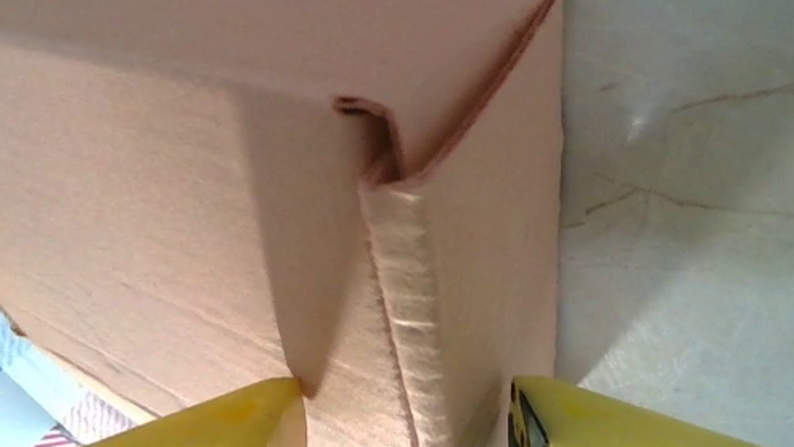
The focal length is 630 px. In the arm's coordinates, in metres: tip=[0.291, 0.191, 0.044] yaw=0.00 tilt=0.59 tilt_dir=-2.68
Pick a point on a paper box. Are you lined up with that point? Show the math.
Paper box: pixel (221, 169)
Where the gripper would land: (407, 409)
Error right in the image: about -0.021 m
Error up in the image: about 0.042 m
Image right, in the arm's axes = (cos(yaw), sin(yaw)) = (cos(0.00), sin(0.00)) = (1.000, 0.000)
Image up, in the arm's axes = (-sin(yaw), cos(yaw)) = (0.000, 1.000)
Move = error right * image right + error up * image up = -0.021 * (1.000, 0.000) + 0.042 * (0.000, 1.000) = (-0.021, 0.042) m
Goal = tip + move = (0.291, 0.191) + (-0.021, 0.042) = (0.270, 0.233) m
Distance to move = sqrt((-0.021)^2 + 0.042^2) = 0.047 m
Lined up (within 0.02 m)? 0.047 >= 0.02, so no
